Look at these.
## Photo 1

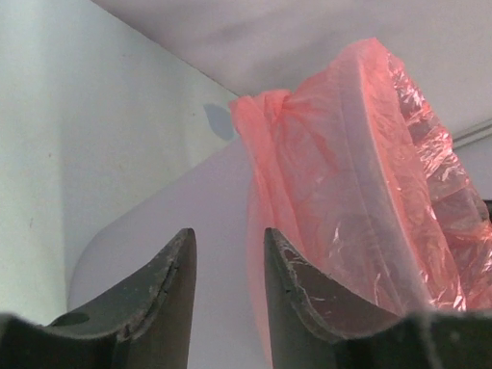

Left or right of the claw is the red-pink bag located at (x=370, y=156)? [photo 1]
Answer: right
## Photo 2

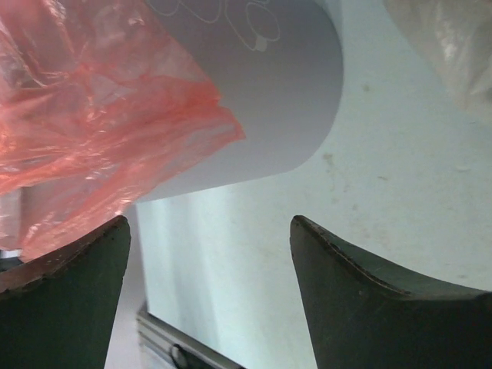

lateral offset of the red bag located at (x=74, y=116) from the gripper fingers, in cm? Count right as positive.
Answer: -5.7
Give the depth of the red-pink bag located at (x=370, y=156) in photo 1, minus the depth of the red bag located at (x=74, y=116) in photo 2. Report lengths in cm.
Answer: 3.1
